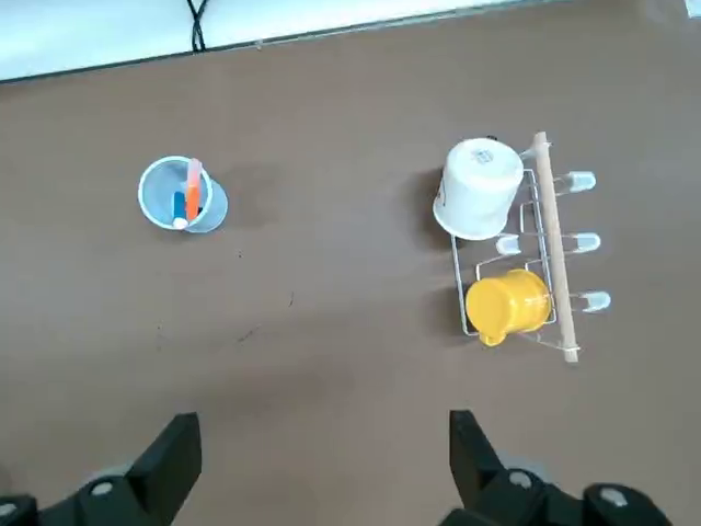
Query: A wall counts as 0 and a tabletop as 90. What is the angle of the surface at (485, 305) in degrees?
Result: Approximately 40°
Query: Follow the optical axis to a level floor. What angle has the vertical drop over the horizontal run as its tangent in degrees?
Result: Approximately 89°
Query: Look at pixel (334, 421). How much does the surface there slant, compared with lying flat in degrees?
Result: Approximately 0°
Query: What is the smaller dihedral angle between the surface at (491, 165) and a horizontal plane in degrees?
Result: Approximately 34°
